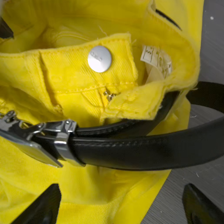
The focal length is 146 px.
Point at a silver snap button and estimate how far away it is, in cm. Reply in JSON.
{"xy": [99, 59], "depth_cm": 11.5}
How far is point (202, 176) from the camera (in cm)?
23.1
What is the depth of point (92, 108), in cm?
12.6
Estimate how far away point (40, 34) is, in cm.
18.4
